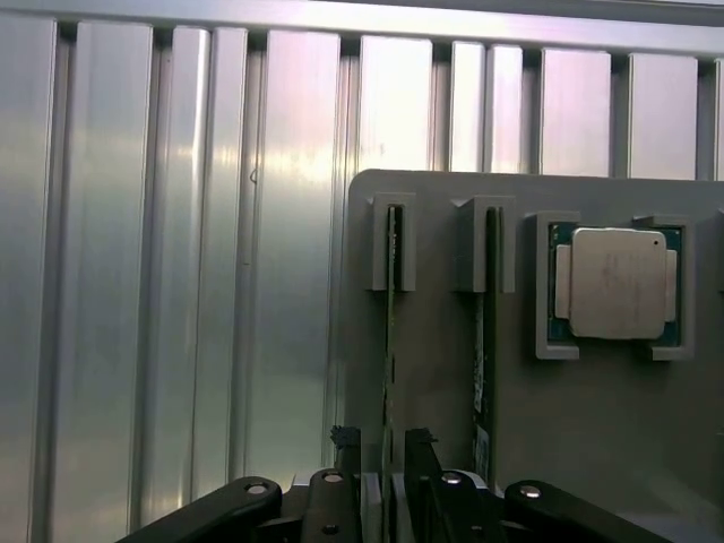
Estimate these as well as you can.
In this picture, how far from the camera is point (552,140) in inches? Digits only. 8
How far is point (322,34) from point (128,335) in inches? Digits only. 6
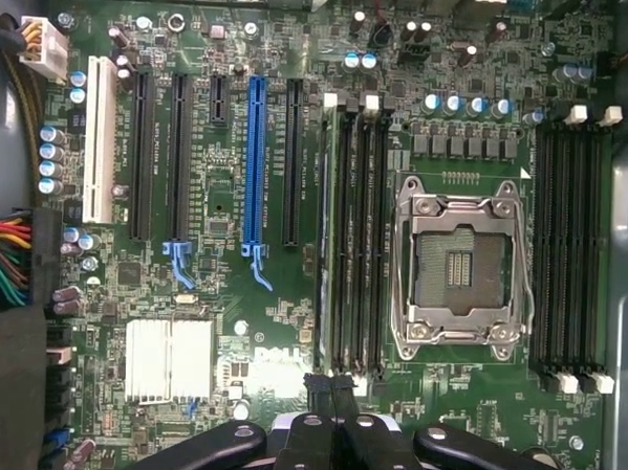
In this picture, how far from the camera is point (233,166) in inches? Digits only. 9
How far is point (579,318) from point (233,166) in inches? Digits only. 9
